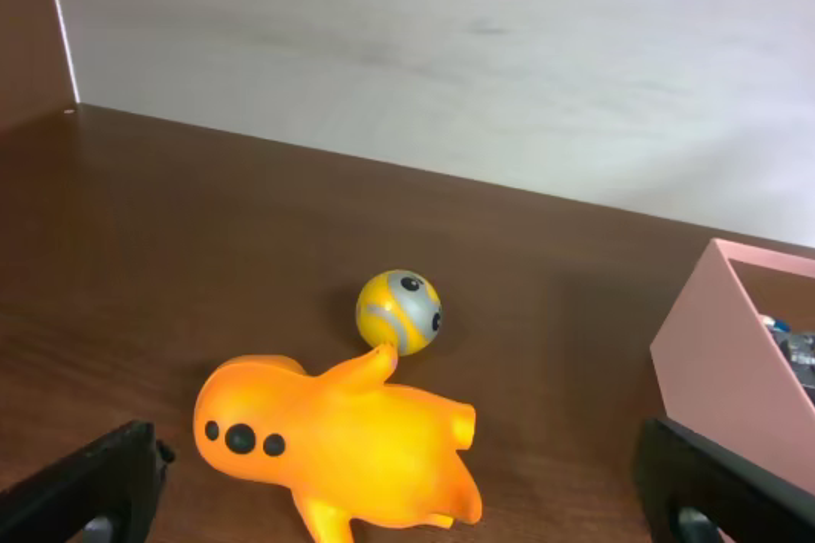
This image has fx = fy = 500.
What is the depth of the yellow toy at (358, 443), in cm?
23.0
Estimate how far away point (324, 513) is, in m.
0.226
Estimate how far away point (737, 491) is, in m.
0.067
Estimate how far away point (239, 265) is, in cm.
41.0
